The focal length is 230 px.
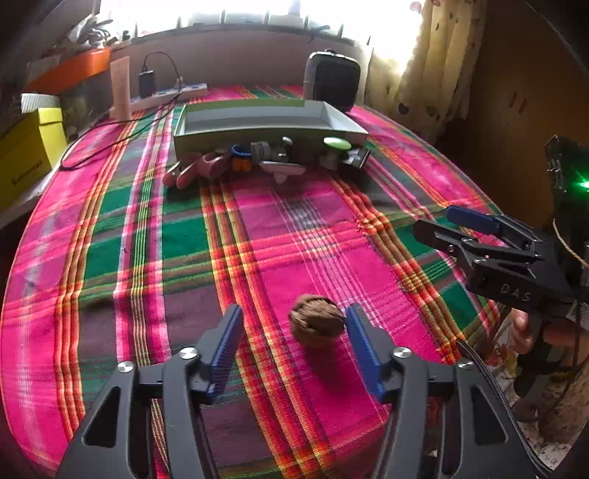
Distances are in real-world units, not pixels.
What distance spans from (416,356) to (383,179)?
0.240 meters

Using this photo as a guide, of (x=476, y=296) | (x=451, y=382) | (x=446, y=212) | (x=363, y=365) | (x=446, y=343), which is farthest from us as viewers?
(x=446, y=212)

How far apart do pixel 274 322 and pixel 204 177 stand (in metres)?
0.156

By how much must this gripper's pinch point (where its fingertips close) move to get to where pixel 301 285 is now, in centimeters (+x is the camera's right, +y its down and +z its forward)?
(0.5, -1.1, 1.9)

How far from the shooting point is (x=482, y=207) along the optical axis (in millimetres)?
283

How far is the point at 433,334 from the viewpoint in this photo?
0.446 ft

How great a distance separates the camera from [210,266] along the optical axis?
148 millimetres

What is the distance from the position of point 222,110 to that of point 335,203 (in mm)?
257

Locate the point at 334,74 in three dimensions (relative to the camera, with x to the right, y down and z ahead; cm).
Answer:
(8.1, -35.5, 35.2)

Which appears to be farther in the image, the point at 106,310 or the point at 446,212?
the point at 446,212

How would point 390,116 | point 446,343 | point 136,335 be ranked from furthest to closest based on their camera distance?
point 390,116 > point 446,343 > point 136,335

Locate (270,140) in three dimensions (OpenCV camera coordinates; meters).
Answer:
(-0.027, -0.125, 0.235)

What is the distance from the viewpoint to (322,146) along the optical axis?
26.4 cm

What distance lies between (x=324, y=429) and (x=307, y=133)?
0.277m

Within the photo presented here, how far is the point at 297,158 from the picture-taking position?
23.8cm

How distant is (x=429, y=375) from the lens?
0.063 meters

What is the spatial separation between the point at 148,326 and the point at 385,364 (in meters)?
0.130

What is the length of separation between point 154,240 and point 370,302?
0.552 feet

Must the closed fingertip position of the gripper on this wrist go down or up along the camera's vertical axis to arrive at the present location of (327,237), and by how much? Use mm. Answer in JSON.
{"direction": "up", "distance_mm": 45}

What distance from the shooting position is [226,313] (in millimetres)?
103

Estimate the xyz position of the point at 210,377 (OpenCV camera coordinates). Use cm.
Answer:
(-2.9, 4.3, 6.5)

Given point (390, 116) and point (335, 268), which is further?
point (390, 116)

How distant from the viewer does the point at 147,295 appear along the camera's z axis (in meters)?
0.126

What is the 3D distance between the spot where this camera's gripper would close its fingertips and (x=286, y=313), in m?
0.008

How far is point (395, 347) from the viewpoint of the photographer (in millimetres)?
77

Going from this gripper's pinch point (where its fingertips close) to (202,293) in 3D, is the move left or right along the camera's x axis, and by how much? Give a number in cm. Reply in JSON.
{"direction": "left", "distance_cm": 5.8}

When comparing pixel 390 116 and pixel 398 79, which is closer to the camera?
pixel 398 79
